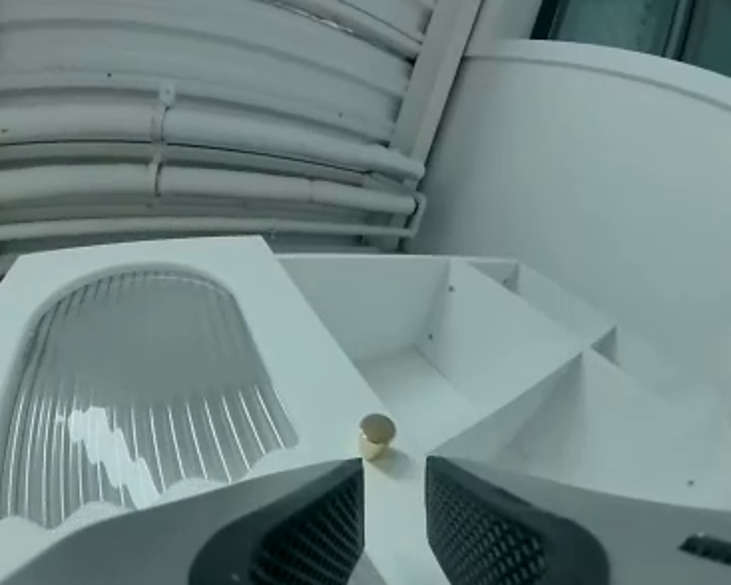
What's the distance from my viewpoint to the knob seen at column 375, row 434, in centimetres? Depth: 15.3cm.
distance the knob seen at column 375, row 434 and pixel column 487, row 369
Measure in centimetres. I get 47.8cm.
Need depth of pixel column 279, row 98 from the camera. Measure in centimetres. About 114.4cm from the camera.
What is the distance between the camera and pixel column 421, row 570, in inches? Pixel column 421, row 570 sits about 4.5in away.
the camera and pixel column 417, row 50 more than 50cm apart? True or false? True.
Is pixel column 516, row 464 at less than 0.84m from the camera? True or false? True.
